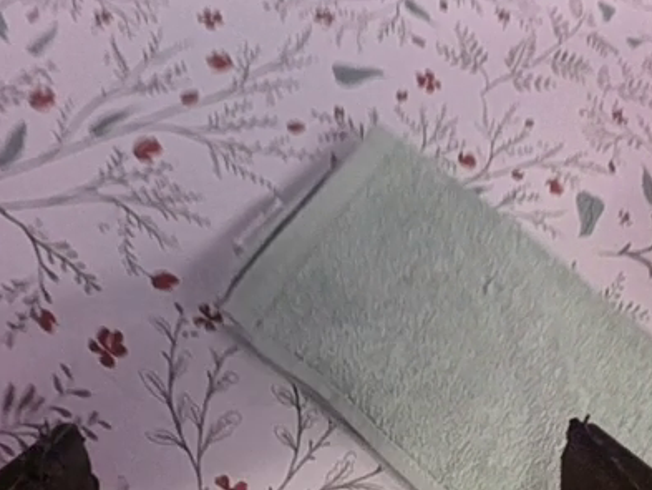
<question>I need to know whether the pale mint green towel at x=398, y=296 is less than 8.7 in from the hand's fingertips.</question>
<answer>Yes</answer>
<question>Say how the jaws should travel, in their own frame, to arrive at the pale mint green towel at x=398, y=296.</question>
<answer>Right by 1.3 in, then down by 2.9 in, then forward by 5.8 in</answer>
